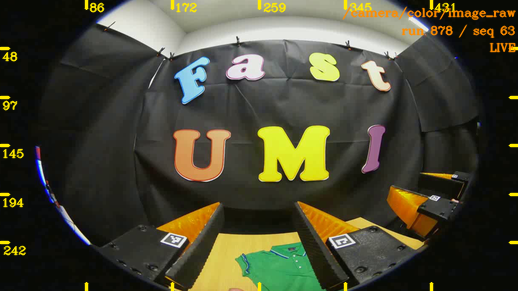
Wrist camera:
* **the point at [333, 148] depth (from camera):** 61 cm
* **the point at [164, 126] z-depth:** 61 cm
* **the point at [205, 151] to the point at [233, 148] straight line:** 14 cm
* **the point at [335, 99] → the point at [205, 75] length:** 76 cm
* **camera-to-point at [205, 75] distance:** 65 cm
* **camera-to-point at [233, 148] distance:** 62 cm
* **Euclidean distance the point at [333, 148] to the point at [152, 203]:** 105 cm
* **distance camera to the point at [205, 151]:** 62 cm
